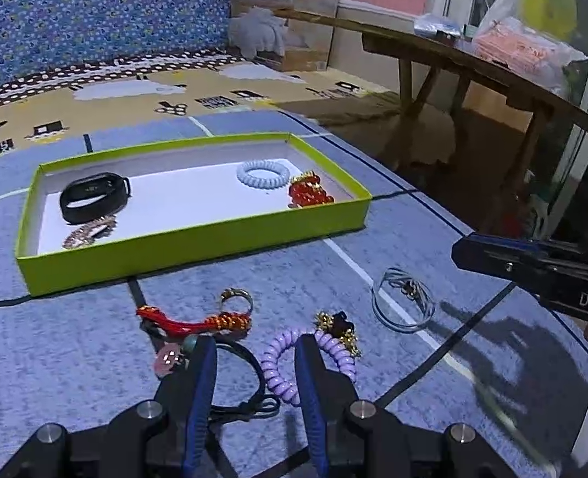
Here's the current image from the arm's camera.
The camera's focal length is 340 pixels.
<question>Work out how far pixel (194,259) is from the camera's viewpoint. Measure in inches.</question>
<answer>9.0 in</answer>
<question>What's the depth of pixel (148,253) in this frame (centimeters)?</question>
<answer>20.5 cm</answer>
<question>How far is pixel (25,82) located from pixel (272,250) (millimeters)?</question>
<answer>1306 mm</answer>
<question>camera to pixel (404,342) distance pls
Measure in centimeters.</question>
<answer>21.0 cm</answer>
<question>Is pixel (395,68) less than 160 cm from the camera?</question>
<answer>Yes</answer>
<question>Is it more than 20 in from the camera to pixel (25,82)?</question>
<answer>Yes</answer>
